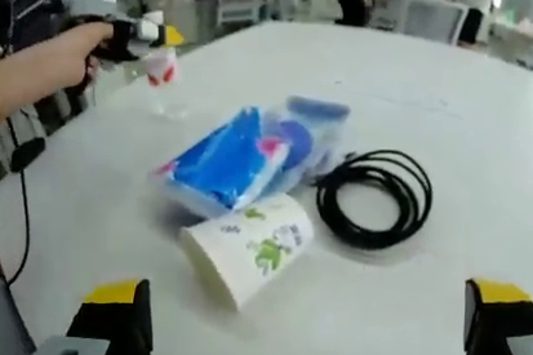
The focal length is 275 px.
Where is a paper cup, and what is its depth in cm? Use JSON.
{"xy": [248, 244], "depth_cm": 16.2}
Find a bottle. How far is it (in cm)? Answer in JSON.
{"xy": [160, 72], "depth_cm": 34.6}
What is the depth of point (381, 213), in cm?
25.1
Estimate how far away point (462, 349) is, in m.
0.142
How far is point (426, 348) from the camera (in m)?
0.148
